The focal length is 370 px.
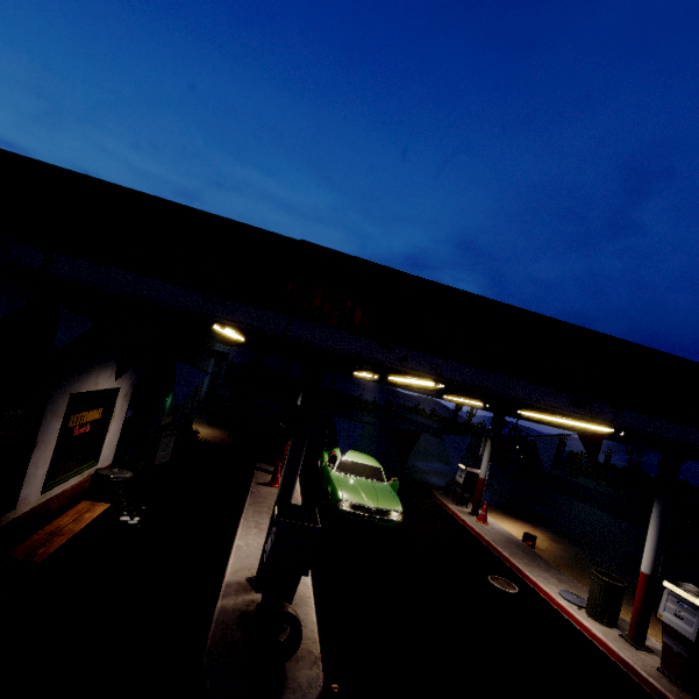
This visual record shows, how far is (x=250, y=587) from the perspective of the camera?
5867 millimetres

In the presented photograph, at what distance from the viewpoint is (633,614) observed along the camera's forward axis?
291 inches

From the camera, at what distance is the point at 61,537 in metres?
5.40

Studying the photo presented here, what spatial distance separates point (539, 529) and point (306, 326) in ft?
49.6

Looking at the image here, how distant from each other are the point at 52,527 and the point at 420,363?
6290 millimetres

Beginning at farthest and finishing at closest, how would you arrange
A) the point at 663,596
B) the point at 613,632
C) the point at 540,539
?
the point at 540,539
the point at 613,632
the point at 663,596

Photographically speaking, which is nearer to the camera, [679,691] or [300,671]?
[300,671]

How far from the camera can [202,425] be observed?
17840mm

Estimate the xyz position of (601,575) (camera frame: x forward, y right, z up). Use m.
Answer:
(8.30, 5.62, -5.03)

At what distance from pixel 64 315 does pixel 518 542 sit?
13.2m

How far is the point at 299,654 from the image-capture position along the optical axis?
188 inches

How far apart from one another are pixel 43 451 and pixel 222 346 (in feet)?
59.4

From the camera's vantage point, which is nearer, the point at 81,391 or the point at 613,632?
the point at 81,391

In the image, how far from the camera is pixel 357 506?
962 centimetres

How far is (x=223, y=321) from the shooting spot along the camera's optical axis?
296 centimetres

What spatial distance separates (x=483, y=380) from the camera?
10.9 feet

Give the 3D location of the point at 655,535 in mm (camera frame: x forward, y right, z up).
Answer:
(7423, 6054, -3696)

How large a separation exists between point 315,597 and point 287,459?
2559 millimetres

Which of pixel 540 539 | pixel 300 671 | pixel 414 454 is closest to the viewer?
pixel 300 671

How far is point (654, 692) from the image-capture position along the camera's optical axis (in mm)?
6174

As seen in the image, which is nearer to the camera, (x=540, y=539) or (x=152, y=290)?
(x=152, y=290)

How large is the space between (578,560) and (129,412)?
14.0 meters

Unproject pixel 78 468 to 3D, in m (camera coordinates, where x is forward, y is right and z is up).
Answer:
(6.64, -4.94, -2.17)
